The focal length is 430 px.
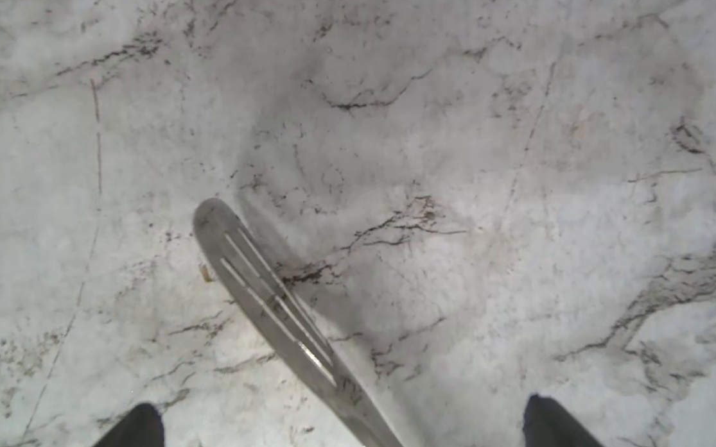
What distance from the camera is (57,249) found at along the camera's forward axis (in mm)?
129

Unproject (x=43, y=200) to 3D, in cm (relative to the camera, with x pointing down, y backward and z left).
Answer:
(-0.7, -12.6, 9.4)

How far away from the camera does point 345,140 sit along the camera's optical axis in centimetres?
13.2

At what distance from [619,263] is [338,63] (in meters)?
0.11

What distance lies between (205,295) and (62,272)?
0.04m

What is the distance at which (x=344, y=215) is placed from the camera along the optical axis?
136 millimetres

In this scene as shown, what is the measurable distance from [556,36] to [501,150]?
0.121 feet

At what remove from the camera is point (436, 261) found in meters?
0.14

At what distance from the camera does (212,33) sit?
12.2 cm

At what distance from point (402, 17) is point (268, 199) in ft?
0.22

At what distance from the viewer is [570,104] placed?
137mm

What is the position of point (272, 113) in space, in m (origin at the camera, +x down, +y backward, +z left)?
(-0.032, -0.128, 0.026)

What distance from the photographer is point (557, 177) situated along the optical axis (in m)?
0.14

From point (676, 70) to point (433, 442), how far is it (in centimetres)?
13.8

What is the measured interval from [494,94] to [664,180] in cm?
6.4

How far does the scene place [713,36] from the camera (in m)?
0.14

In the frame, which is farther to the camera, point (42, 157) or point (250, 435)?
point (250, 435)

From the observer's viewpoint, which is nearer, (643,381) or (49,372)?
(49,372)

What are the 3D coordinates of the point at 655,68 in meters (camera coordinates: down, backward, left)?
(-0.047, -0.137, -0.095)

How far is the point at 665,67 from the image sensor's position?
138 mm
